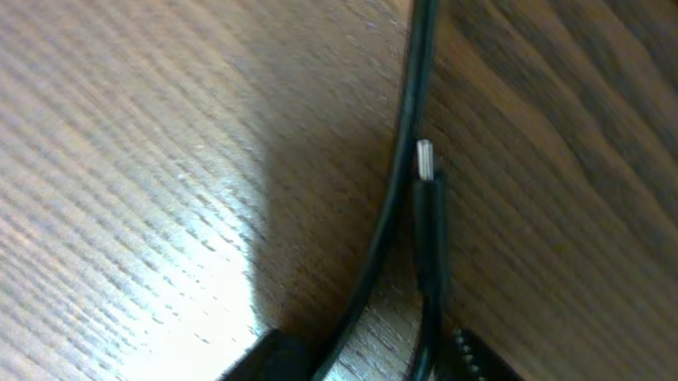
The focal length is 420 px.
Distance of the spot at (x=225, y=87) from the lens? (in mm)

about 89 millimetres

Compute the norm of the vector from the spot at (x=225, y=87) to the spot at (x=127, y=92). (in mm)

about 21 millimetres

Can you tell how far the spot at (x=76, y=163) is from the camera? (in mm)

about 95 millimetres

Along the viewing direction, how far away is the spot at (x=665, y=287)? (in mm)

about 88 millimetres

